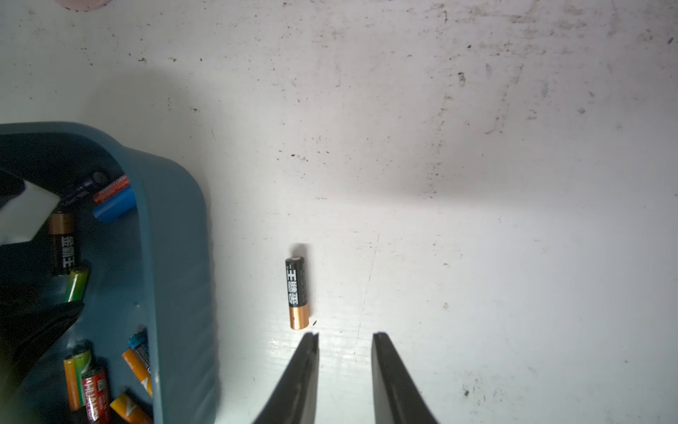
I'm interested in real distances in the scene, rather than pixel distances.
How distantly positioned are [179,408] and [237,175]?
0.474 feet

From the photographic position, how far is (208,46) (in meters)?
0.180

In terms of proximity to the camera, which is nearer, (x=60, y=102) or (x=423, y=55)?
(x=423, y=55)

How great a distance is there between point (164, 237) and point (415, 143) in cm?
16.8

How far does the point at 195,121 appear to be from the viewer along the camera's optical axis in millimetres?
185

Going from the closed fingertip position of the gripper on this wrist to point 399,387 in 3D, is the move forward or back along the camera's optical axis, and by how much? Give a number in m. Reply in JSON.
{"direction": "back", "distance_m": 0.030}

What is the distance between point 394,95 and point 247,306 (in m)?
0.186

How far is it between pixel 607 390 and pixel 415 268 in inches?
6.07

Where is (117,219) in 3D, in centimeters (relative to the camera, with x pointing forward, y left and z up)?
(19.4, 18.1, -0.7)

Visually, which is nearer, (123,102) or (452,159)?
(452,159)

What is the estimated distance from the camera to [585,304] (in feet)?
0.539

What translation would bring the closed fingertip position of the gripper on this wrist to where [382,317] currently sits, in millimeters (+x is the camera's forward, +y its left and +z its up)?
(83, -32, -24)

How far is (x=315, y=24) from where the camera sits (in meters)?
0.172

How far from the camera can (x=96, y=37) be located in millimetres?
189

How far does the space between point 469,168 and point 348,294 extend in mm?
122

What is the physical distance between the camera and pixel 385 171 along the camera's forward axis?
0.566 ft

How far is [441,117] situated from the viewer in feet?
0.547

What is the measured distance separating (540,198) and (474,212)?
1.73 inches

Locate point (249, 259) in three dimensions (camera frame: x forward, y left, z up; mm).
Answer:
(187, 70, -36)

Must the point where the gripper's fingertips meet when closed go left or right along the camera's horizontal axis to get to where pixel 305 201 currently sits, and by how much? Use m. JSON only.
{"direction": "left", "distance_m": 0.026}

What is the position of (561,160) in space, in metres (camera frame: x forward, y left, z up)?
(0.161, -0.150, 0.032)

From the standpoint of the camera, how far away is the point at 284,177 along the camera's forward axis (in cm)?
18.0

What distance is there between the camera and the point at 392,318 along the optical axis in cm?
17.8

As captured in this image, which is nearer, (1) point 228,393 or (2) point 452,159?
(2) point 452,159

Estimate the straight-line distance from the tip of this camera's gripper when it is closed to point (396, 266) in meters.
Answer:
0.091
